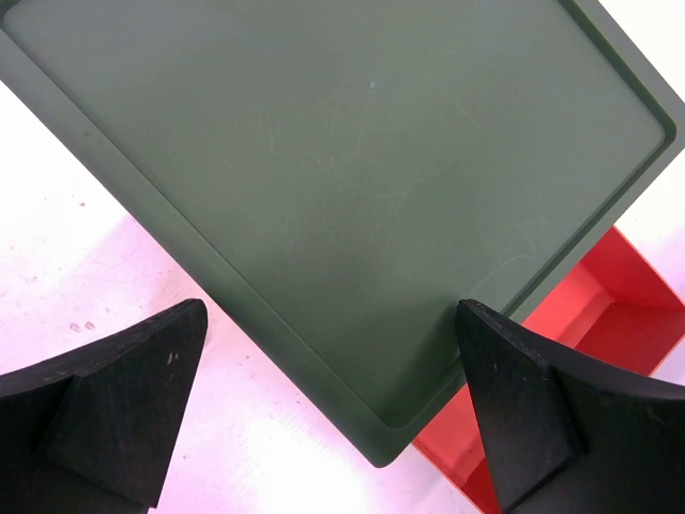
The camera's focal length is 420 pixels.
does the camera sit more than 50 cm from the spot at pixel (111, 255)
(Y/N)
N
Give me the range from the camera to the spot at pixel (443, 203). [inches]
5.9 in
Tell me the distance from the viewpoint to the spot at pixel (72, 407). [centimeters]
7.8 cm
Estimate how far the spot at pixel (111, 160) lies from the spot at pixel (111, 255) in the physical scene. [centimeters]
23.8 cm
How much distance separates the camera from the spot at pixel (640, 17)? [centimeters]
41.2 cm
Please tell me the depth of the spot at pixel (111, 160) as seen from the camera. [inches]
5.2 in
